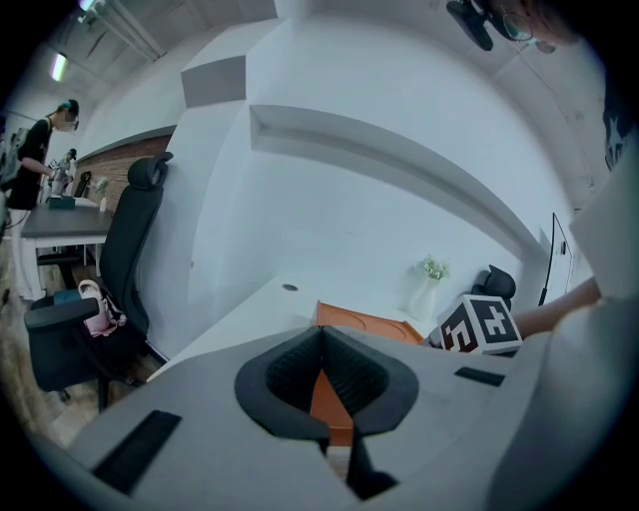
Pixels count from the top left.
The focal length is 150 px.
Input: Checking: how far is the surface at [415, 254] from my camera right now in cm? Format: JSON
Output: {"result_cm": 70.8}
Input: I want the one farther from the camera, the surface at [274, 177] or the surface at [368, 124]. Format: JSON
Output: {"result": "surface at [274, 177]"}
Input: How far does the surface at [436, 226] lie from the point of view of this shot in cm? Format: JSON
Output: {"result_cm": 69.2}
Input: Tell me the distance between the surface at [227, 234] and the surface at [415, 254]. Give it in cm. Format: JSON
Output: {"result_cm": 98.4}
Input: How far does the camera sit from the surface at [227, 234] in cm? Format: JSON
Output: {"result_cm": 70.9}
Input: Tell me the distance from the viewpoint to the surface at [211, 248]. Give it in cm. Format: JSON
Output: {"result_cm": 61.4}
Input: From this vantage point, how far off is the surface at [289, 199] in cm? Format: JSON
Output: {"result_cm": 69.1}
